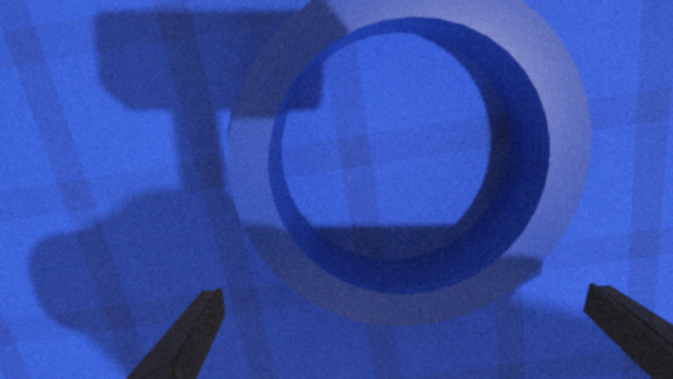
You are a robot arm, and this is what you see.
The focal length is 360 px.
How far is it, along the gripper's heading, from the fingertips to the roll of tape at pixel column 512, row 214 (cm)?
Measured along the approach axis, the fingertips are short of the roll of tape at pixel column 512, row 214 by 0.9 cm.
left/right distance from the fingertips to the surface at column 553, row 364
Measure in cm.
In the left-right direction, the surface at column 553, row 364 is displaced from the claw by 6.5 cm to the right.
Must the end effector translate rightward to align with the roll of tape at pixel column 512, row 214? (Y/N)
Y
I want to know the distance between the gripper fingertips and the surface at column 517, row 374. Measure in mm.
The surface at column 517, row 374 sits 73 mm from the gripper's fingertips.
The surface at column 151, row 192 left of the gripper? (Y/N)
Y
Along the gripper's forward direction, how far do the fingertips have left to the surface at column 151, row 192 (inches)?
The forward offset of the surface at column 151, row 192 from the gripper's fingertips along the tool axis is 1.0 in.
